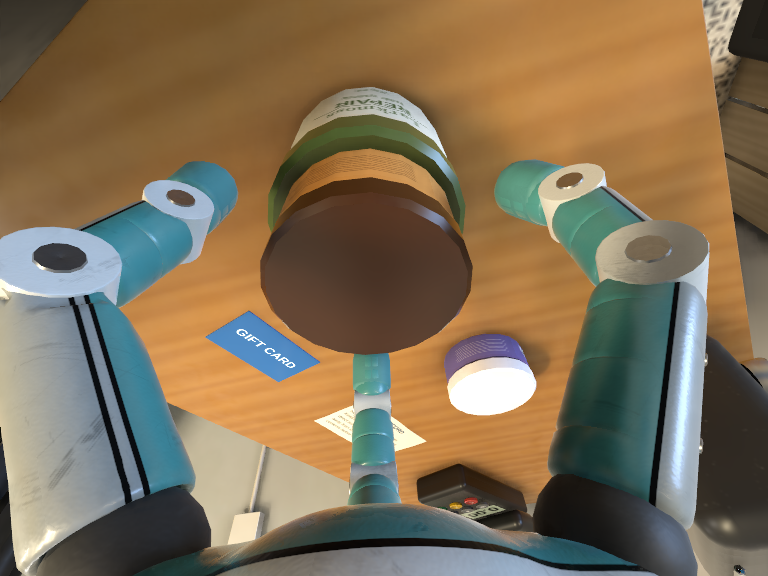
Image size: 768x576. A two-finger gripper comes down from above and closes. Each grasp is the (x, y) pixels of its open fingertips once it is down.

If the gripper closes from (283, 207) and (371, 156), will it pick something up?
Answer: No

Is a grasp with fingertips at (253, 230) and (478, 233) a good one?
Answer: Yes

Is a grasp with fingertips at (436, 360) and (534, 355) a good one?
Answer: Yes

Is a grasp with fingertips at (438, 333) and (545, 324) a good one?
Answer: No

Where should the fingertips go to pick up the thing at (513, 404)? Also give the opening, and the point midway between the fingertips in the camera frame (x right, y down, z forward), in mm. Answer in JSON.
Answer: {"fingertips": [[435, 375], [534, 352]], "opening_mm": 90, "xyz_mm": [91, 70, 318]}

